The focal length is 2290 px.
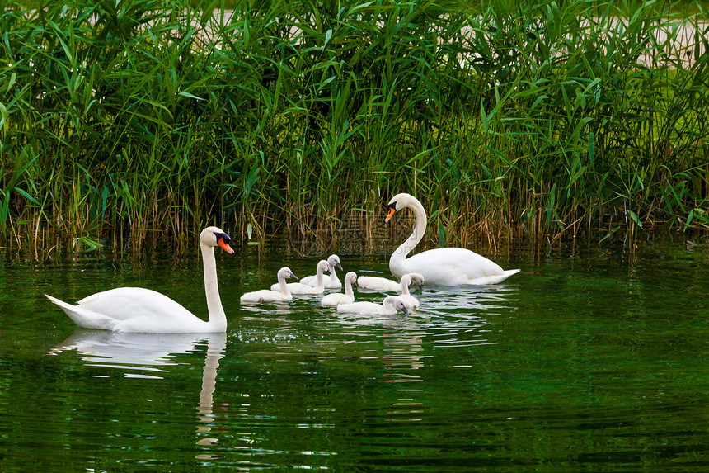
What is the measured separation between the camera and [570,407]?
11.5 meters

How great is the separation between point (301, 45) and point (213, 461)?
12952 millimetres

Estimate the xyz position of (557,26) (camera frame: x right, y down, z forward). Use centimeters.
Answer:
(193, -200, 2178)

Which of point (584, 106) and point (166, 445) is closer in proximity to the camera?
point (166, 445)

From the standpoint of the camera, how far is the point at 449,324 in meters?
15.8

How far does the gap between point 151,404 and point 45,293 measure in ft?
20.2

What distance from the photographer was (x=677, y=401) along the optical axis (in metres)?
11.8

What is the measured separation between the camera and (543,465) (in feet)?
32.0

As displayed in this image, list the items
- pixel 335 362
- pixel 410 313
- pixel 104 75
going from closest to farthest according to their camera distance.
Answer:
1. pixel 335 362
2. pixel 410 313
3. pixel 104 75

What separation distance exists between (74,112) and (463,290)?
3.98 meters

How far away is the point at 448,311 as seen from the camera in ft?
56.1

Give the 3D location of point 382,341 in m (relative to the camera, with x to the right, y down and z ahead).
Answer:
(0.18, 0.68, 14.81)

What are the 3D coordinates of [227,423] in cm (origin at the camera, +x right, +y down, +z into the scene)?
(-61, 89, 1097)

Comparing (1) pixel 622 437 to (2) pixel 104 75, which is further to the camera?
(2) pixel 104 75

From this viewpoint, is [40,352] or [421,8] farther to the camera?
[421,8]

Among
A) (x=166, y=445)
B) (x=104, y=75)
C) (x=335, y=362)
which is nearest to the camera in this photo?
(x=166, y=445)

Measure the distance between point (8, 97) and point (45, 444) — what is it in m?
11.5

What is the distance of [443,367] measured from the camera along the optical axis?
1327 cm

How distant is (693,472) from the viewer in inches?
374

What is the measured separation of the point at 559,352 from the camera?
46.1 ft

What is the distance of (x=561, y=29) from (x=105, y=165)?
459 cm

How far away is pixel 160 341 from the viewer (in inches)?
585

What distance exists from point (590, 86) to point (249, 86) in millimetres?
3430
